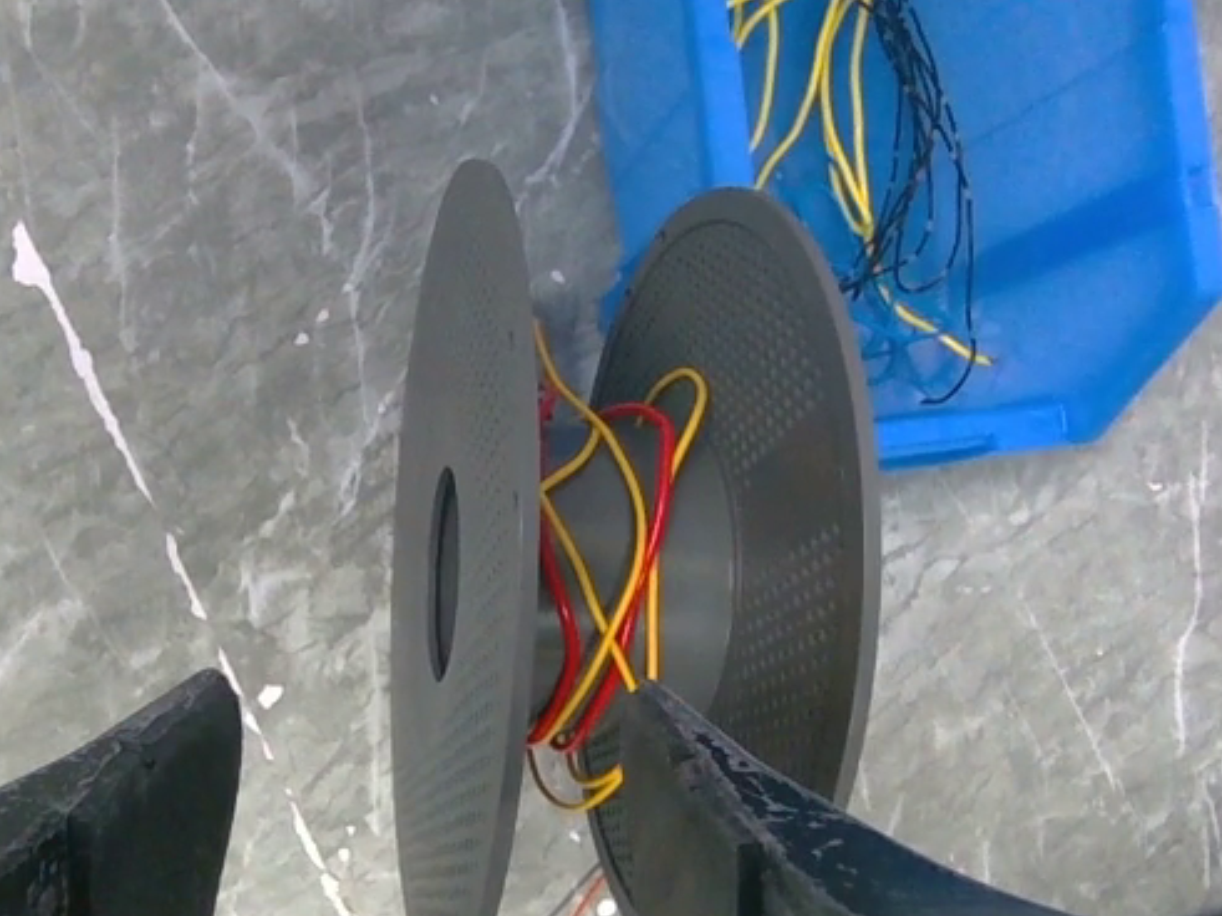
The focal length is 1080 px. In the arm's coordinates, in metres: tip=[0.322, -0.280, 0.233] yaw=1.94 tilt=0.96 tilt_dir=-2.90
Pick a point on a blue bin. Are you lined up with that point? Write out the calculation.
Blue bin: at (1066, 48)
Going straight down, the gripper lands at: (335, 651)
Gap right in the image ≈ 0.221 m
Gap up in the image ≈ 0.195 m
Image right, in the arm's axes = (cos(yaw), sin(yaw)) = (cos(1.94), sin(1.94)) = (-0.361, 0.933)
Image up, in the arm's axes = (-sin(yaw), cos(yaw)) = (-0.933, -0.361)
Move = gap right × image right + gap up × image up = 0.221 × (-0.361, 0.933) + 0.195 × (-0.933, -0.361) = (-0.262, 0.136) m
Goal = tip + move = (0.322, -0.280) + (-0.262, 0.136) = (0.060, -0.144) m
Distance to move = √((-0.262)² + 0.136²) = 0.295 m
Lined up (within 0.02 m)? 0.295 ≥ 0.02, so no
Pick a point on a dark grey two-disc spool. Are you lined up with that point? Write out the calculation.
Dark grey two-disc spool: at (471, 424)
Going straight down, the gripper lands at: (335, 651)
Gap right in the image ≈ 0.016 m
Gap up in the image ≈ 0.049 m
Image right, in the arm's axes = (cos(yaw), sin(yaw)) = (cos(1.94), sin(1.94)) = (-0.361, 0.933)
Image up, in the arm's axes = (-sin(yaw), cos(yaw)) = (-0.933, -0.361)
Move = gap right × image right + gap up × image up = 0.016 × (-0.361, 0.933) + 0.049 × (-0.933, -0.361) = (-0.051, -0.003) m
Goal = tip + move = (0.322, -0.280) + (-0.051, -0.003) = (0.271, -0.283) m
Distance to move = √((-0.051)² + (-0.003)²) = 0.051 m
Lined up (within 0.02 m)? 0.051 ≥ 0.02, so no
